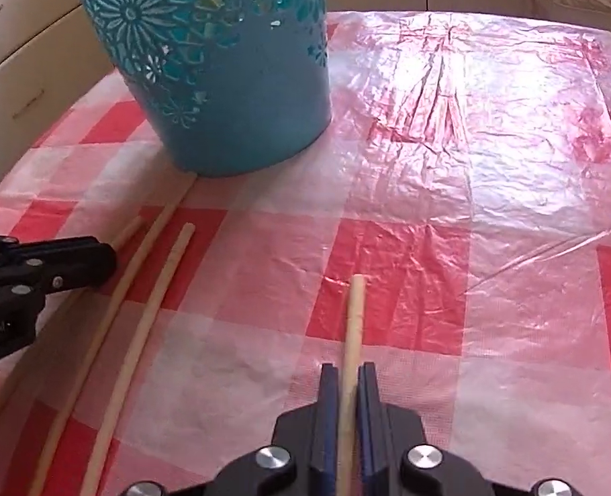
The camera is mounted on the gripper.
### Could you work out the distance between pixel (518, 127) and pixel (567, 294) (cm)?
That's roughly 10.9 cm.

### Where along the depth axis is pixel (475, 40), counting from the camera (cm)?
Around 27.1 cm.

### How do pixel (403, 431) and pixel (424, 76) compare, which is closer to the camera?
That's pixel (403, 431).

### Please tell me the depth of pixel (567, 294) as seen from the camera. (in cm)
Around 13.1 cm.

